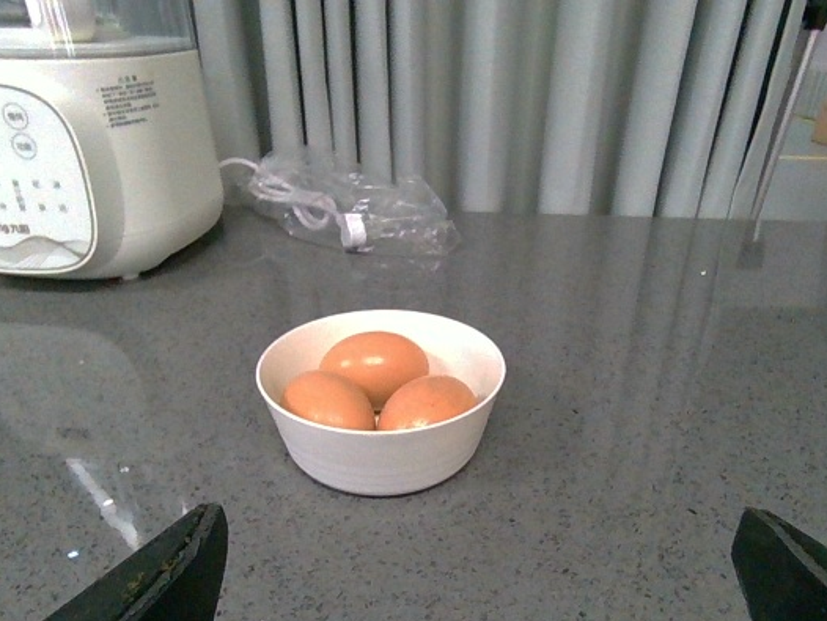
### how long the brown egg at (430, 400) is? Tell me briefly.
Maybe 4.4 cm.

### What is the Euclidean distance between the brown egg at (430, 400) and the white kitchen appliance at (66, 164)? Tell me briefly.
They're about 33.6 cm apart.

